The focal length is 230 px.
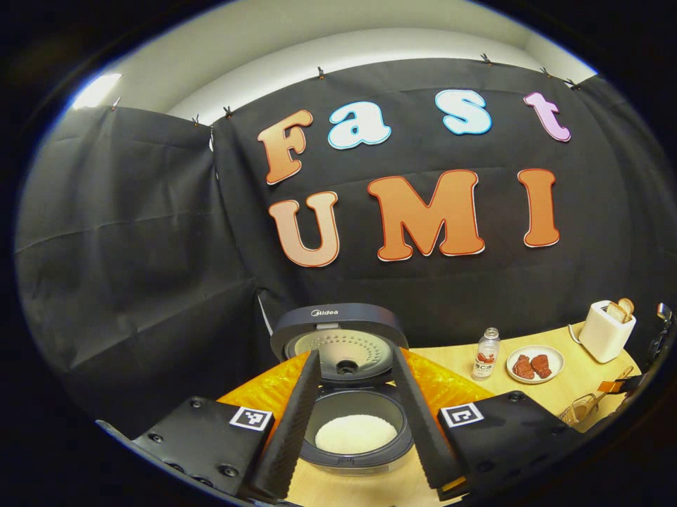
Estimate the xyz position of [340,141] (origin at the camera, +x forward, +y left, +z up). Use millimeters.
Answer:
(763, -3, 484)

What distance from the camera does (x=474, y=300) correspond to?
0.65 meters

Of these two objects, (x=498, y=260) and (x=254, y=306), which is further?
(x=254, y=306)

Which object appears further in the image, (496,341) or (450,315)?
(450,315)

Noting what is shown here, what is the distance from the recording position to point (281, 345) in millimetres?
356

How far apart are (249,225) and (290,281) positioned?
1.257 feet

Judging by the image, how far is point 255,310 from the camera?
3.683 feet

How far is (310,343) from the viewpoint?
36.8 centimetres

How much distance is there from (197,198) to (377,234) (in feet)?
2.75

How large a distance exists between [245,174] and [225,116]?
0.50 metres

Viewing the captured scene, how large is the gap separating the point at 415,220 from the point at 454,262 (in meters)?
0.20

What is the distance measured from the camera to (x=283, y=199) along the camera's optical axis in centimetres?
93.7

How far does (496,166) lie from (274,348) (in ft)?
2.68

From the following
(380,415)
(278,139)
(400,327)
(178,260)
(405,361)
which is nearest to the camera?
(405,361)

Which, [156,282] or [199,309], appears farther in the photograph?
[199,309]

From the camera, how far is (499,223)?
568 millimetres

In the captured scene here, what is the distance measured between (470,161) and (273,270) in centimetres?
102.3

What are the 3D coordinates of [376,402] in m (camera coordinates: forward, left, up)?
(0.398, -0.081, -0.382)

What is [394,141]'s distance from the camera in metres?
0.68

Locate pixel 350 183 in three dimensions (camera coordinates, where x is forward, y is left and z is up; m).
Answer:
(0.785, -0.041, 0.291)

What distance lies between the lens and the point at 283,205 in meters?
0.95

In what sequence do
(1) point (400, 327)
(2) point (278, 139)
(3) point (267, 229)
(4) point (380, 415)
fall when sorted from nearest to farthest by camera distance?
(1) point (400, 327) < (4) point (380, 415) < (2) point (278, 139) < (3) point (267, 229)

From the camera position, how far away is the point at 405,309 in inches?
30.45
